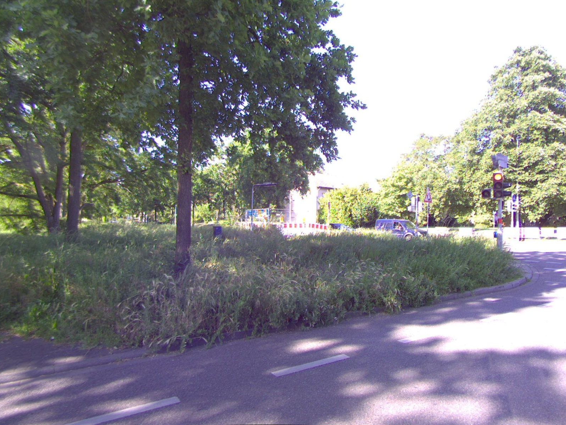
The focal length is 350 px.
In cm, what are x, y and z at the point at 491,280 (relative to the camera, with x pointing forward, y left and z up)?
(860, -502, -158)

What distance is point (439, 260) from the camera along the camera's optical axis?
7.53 meters

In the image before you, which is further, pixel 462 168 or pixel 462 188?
pixel 462 188

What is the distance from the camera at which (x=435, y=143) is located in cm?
5490

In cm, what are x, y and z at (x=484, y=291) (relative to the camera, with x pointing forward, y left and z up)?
(792, -446, -169)

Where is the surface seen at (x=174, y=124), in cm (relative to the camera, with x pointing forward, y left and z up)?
(605, 191, 148)

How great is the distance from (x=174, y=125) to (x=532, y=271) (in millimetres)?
11544

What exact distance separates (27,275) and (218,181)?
34906mm

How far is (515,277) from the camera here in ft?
30.4

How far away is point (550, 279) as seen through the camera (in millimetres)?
9497

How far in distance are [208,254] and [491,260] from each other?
695cm

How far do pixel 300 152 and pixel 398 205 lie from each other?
35.9 metres

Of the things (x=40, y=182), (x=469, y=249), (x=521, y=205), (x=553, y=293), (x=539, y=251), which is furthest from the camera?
(x=521, y=205)

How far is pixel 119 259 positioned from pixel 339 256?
479cm

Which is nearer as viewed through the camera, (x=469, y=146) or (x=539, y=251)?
(x=539, y=251)

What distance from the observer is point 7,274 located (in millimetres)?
5310

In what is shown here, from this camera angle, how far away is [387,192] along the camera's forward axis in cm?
4128

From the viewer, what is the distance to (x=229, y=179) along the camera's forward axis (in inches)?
1644

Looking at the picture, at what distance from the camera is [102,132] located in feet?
31.0

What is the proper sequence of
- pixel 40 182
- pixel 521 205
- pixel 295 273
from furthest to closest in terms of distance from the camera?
1. pixel 521 205
2. pixel 40 182
3. pixel 295 273

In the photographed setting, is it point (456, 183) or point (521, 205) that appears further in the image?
point (456, 183)

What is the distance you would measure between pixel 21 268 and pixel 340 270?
5.60m

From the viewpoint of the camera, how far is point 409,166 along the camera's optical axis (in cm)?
4483
